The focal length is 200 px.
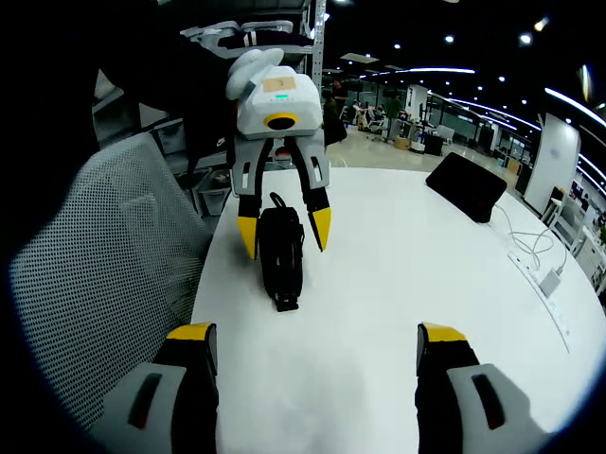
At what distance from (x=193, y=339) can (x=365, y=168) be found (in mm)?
617

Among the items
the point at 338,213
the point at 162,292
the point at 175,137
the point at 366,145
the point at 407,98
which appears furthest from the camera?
the point at 407,98

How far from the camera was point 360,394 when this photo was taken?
0.135 m

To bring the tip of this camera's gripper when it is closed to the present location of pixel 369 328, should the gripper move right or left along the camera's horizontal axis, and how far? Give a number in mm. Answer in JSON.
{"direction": "right", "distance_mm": 60}

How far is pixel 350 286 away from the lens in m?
0.241

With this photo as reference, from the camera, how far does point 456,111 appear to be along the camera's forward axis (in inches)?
150.48

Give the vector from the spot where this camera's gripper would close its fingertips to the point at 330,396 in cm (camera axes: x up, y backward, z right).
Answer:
(-8.5, -0.9, 1.4)

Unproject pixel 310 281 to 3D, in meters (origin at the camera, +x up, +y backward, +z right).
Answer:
(-0.061, -0.246, -0.001)

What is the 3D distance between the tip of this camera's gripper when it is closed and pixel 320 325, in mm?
81

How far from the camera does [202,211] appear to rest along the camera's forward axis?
1314 mm

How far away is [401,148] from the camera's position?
12.321 feet

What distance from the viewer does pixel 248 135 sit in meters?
0.165

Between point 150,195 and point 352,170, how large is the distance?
1.704 feet

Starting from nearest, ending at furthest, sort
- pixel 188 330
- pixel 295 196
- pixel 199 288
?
pixel 188 330 → pixel 199 288 → pixel 295 196

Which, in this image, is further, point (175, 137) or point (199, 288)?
point (175, 137)

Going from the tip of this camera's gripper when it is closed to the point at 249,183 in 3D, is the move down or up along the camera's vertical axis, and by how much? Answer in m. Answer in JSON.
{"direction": "up", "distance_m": 0.111}

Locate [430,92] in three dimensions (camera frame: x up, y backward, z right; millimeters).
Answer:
(4013, -3902, 3405)

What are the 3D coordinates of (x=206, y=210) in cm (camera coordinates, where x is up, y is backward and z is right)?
(16.8, -134.9, -77.1)

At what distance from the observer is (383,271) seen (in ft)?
0.851

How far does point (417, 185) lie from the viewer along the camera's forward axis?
1.693 ft

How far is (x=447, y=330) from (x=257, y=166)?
0.675 feet

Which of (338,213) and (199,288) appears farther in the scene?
(338,213)

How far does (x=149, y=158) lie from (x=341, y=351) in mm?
332

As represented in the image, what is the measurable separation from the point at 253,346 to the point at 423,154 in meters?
4.734

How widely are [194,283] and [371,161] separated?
3035mm

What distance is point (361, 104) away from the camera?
15.292 feet

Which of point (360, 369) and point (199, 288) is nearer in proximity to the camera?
point (360, 369)
